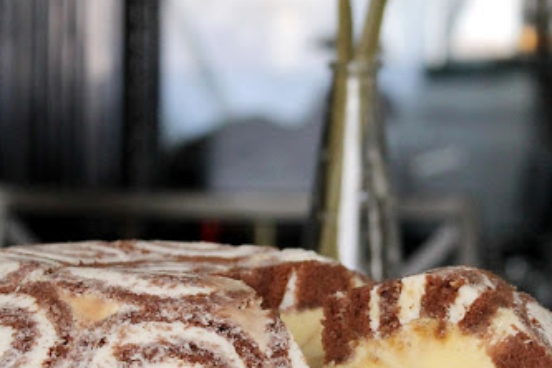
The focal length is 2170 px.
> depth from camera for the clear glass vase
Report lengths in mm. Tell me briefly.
Depth: 1103 mm.
